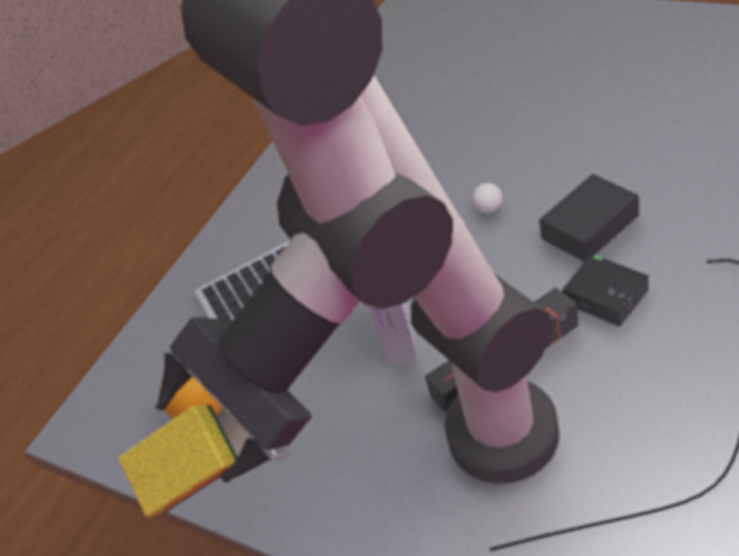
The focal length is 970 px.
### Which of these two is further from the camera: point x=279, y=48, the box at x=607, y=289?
The box at x=607, y=289

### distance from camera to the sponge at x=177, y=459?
~770 millimeters

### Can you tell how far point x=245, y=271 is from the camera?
~1330 millimeters

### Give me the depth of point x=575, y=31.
~1569 millimeters

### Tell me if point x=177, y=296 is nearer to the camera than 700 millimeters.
Nope

